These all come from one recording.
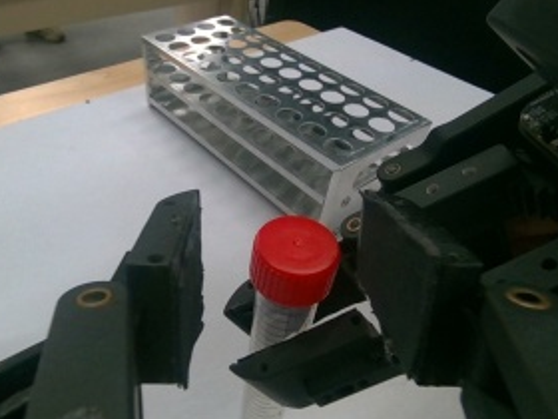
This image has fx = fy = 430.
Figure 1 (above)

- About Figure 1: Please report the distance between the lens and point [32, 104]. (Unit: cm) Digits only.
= 45.2
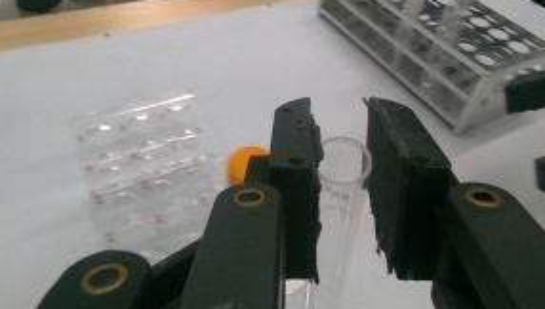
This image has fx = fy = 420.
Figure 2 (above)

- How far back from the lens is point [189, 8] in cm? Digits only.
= 53.9
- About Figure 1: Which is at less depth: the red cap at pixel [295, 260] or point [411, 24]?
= red cap at pixel [295, 260]
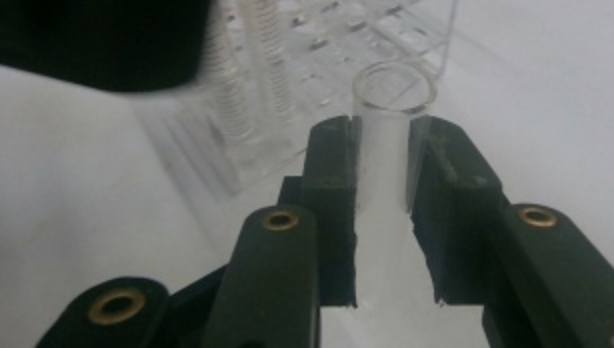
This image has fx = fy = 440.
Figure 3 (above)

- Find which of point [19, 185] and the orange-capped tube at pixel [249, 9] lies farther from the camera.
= point [19, 185]
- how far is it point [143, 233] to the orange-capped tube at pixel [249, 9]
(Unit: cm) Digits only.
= 12.3
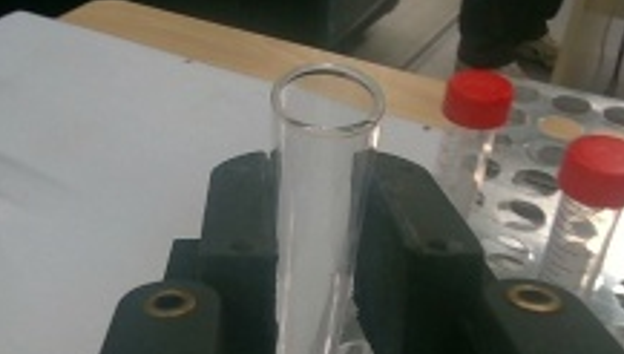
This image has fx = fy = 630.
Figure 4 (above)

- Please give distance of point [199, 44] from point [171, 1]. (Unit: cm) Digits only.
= 100.8
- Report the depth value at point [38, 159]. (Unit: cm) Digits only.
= 39.2
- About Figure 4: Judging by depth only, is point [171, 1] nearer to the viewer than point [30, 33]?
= No
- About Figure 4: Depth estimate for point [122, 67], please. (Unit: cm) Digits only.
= 49.1
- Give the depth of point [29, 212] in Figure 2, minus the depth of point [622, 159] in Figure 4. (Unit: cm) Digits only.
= 12.6
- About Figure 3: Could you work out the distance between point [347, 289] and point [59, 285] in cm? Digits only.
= 18.5
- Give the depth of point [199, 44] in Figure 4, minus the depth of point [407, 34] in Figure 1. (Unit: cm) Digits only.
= -58.7
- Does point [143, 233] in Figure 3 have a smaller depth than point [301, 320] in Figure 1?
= No
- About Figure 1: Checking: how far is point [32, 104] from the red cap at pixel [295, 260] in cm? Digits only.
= 46.2
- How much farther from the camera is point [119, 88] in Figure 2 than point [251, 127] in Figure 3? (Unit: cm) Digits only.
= 17.6
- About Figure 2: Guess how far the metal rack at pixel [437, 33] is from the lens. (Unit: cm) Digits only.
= 36.4
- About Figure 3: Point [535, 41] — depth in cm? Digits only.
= 29.3
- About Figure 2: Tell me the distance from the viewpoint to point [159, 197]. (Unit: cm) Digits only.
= 22.7
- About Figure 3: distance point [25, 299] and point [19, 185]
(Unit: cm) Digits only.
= 7.4
